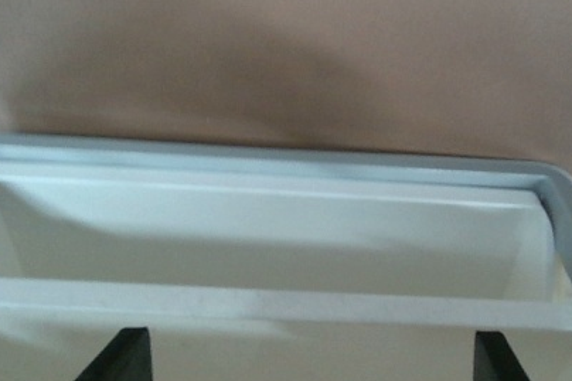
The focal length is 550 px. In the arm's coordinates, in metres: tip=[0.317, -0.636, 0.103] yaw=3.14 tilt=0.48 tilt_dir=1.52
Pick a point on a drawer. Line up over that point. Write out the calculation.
Drawer: pixel (258, 232)
Where the gripper would land: (317, 298)
Gap right in the image ~ -0.034 m
Gap up in the image ~ -0.027 m, ignoring height (the point only appears above the landing spot because of the viewpoint)
Image right, in the arm's axes = (cos(yaw), sin(yaw)) = (cos(3.14), sin(3.14)) = (-1.000, 0.002)
Image up, in the arm's axes = (-sin(yaw), cos(yaw)) = (-0.002, -1.000)
Move = gap right * image right + gap up * image up = -0.034 * (-1.000, 0.002) + (-0.027) * (-0.002, -1.000) = (0.034, 0.027) m
Target = tip + move = (0.317, -0.636) + (0.034, 0.027) = (0.351, -0.609) m
Distance to move = sqrt(0.034**2 + 0.027**2) = 0.043 m
Already lined up (within 0.02 m)? 0.043 >= 0.02, so no
